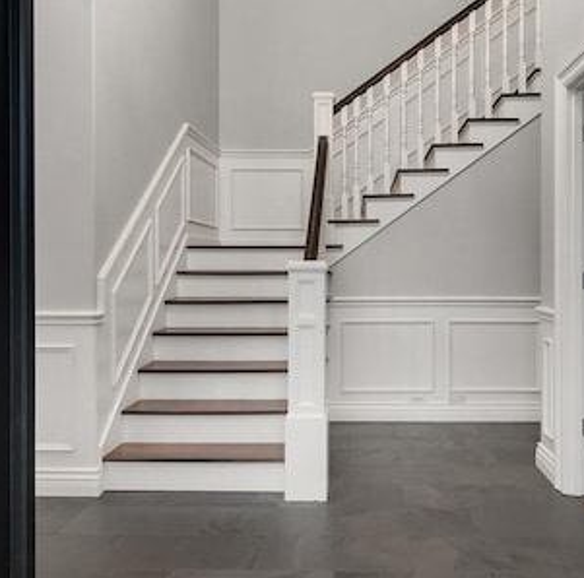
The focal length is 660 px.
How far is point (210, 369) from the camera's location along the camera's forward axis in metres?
3.92

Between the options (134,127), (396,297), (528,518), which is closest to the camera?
(528,518)

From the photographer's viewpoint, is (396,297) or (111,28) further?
(396,297)

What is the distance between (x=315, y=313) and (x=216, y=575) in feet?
4.17

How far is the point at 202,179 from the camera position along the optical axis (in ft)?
18.4

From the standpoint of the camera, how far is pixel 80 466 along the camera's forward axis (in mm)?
3517

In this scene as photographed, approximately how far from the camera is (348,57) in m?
6.06

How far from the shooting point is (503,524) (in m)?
2.92

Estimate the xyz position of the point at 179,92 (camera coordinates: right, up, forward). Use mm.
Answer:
(-827, 1493, 5051)

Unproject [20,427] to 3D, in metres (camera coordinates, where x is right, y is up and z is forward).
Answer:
(-0.53, -0.27, 1.38)

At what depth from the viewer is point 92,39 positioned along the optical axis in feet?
11.5

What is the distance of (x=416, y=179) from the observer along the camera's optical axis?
16.0 ft

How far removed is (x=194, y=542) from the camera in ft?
9.46

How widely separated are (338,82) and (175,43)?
1742mm

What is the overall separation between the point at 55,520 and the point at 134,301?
1.30 m

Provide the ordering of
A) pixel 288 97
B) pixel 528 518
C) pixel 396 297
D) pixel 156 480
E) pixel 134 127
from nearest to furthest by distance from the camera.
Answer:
pixel 528 518 → pixel 156 480 → pixel 134 127 → pixel 396 297 → pixel 288 97

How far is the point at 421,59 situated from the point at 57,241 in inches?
128

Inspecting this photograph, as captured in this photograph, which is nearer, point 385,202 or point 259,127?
point 385,202

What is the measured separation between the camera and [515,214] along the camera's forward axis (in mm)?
4799

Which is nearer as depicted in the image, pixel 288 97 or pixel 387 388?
pixel 387 388

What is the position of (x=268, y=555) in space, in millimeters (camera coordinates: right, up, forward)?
(-81, -1065, 2712)

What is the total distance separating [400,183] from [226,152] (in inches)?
76.7

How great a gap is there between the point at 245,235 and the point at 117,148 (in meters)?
2.44
